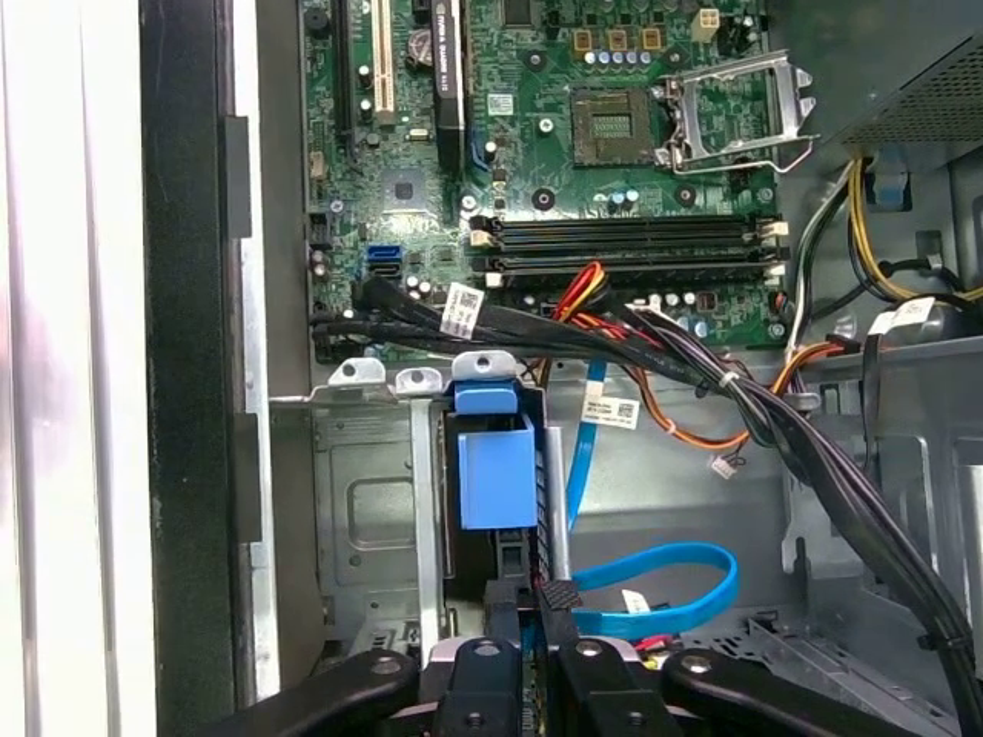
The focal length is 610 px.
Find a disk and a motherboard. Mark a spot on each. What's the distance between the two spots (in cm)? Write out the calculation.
Disk: pixel (495, 479), depth ≈ 16.5 cm
Motherboard: pixel (616, 138), depth ≈ 31.5 cm
Offset in the image plane ≈ 16.4 cm
Depth offset = 31.5 − 16.5 = 15.0 cm
Distance = √(offset in the image plane² + depth offset²) = √(16.4² + 15.0²) = 22.2 cm
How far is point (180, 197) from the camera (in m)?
0.147
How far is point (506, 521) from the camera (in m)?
0.165
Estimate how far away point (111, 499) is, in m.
0.312
